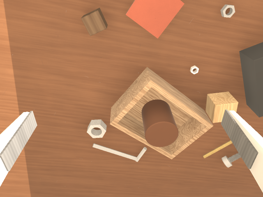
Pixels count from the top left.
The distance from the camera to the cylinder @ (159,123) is 24.9 cm.
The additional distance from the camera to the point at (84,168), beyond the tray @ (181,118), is 5.6 cm.
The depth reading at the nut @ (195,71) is 27.3 cm.
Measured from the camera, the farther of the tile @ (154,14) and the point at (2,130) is the point at (2,130).
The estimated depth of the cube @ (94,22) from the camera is 21.7 cm.
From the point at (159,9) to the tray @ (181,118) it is 16.4 cm.
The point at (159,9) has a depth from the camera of 22.9 cm.
